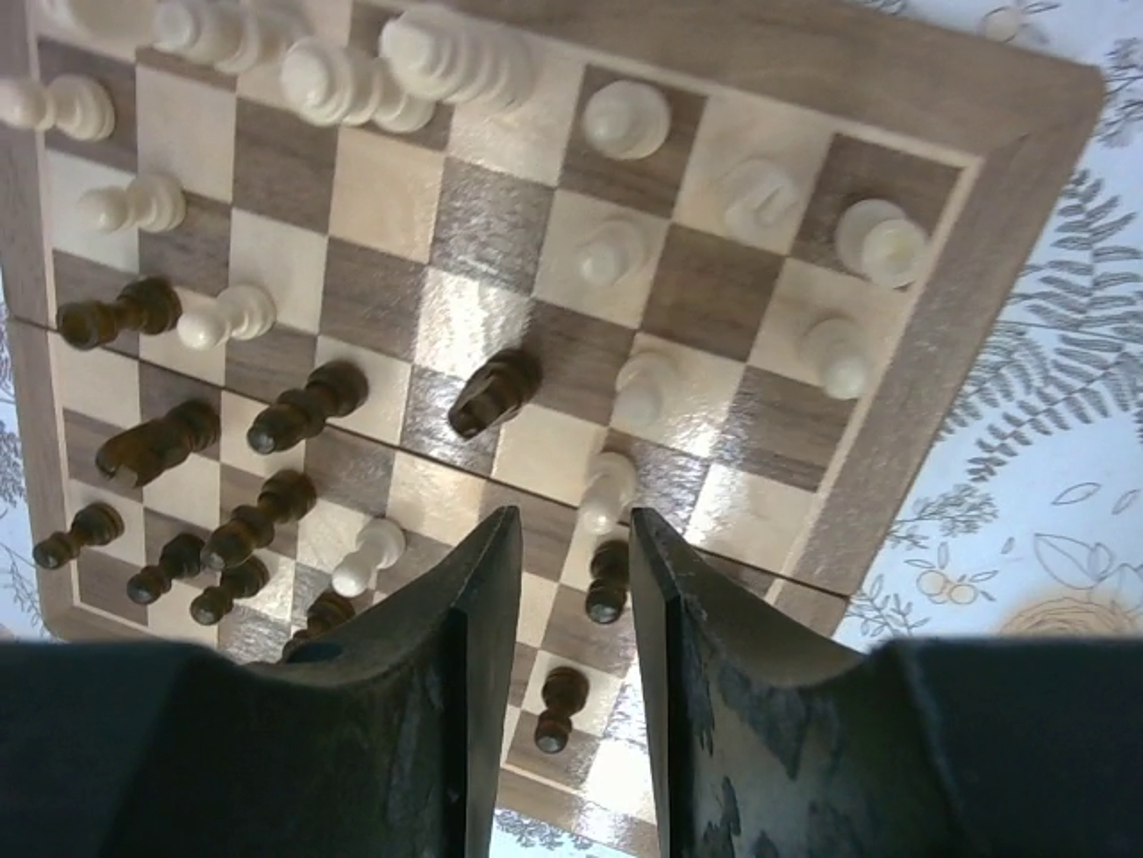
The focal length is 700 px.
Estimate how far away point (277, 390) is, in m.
0.221
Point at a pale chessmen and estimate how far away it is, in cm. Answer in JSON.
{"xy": [74, 106], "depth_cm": 18.7}
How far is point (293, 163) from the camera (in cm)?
19.2
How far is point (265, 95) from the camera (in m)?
0.187
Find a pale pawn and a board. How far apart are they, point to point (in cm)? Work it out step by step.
Pale pawn: at (243, 311), depth ≈ 20.1 cm
Board: at (411, 254), depth ≈ 19.5 cm
Gap in the image plane ≈ 5.2 cm
Depth gap = 20.1 - 19.5 = 0.6 cm
Distance = √(gap in the image plane² + depth gap²) = √(5.2² + 0.6²) = 5.2 cm
